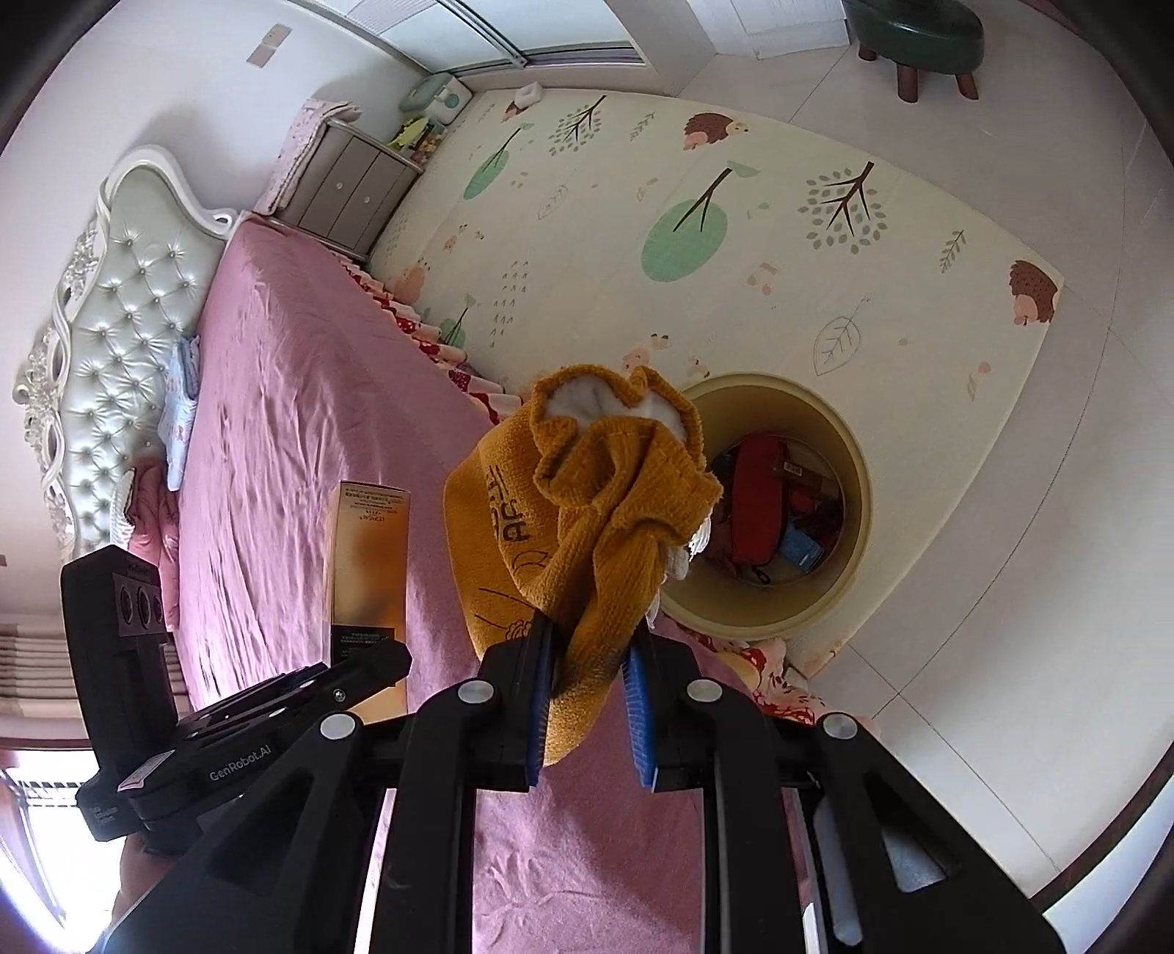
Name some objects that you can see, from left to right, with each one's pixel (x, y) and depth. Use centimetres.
- pink cloth: [307, 387]; 48.8 cm
- gray nightstand: [351, 187]; 116.4 cm
- gold cardboard box: [367, 525]; 17.9 cm
- play mat: [693, 243]; 75.4 cm
- beige round bin: [709, 601]; 52.7 cm
- red pouch: [758, 494]; 62.0 cm

